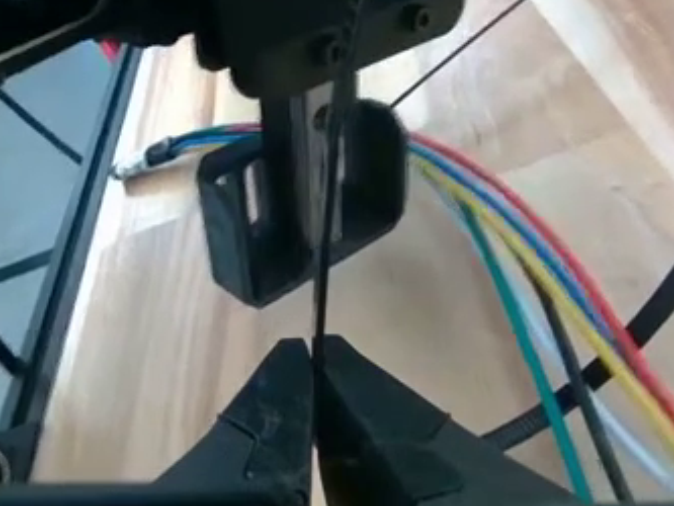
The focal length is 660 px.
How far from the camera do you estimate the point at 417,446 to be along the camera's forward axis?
7.0cm

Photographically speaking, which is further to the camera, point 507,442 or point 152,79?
point 152,79

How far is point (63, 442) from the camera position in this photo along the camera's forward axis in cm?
18.2

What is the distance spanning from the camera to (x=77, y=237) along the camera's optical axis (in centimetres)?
25.5

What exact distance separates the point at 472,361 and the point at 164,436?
81mm

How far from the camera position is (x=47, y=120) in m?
2.252

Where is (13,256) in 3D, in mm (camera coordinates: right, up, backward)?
(-920, -9, -1751)

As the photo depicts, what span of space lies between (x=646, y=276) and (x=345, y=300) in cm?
7.1

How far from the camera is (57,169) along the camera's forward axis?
200.3 centimetres

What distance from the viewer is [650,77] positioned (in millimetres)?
197

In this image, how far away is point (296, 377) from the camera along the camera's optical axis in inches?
3.39

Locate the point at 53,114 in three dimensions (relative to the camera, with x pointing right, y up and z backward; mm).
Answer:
(-1039, 509, -2273)

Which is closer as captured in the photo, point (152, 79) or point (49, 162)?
point (152, 79)

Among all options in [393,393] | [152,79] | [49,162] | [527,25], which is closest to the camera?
[393,393]

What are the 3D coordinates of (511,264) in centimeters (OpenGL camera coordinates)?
(4.2, -0.3, -16.9)

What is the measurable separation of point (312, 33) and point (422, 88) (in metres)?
0.131

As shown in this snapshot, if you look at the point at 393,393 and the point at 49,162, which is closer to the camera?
the point at 393,393

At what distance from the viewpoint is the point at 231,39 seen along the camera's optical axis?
107 millimetres

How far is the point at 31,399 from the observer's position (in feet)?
0.655

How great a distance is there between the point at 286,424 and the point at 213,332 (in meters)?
0.122

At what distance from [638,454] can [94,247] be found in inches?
7.64

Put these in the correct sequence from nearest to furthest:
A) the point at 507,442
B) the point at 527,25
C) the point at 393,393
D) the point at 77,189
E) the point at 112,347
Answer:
the point at 393,393 → the point at 507,442 → the point at 112,347 → the point at 527,25 → the point at 77,189

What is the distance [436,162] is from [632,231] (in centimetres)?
6.1
